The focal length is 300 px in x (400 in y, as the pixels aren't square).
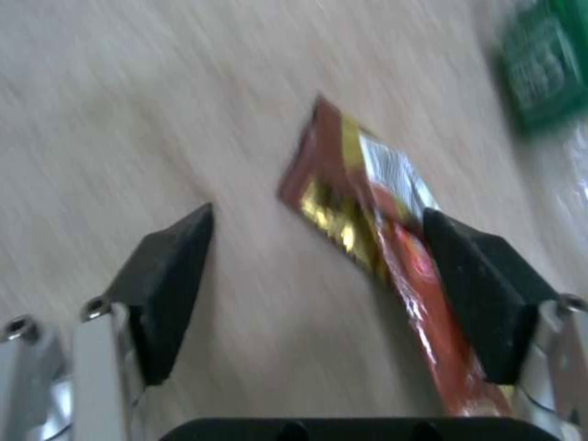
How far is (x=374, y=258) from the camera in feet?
0.433

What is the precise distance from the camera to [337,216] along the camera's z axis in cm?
13.2

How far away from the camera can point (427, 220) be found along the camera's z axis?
0.126 m

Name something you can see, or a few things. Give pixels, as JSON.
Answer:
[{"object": "red-and-gold wrapper", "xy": [361, 208]}]

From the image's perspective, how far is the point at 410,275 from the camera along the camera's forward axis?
121mm

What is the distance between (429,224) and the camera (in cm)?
12.5

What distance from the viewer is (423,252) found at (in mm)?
124

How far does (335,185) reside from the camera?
0.133 metres

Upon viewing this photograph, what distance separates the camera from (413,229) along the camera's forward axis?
5.04 inches
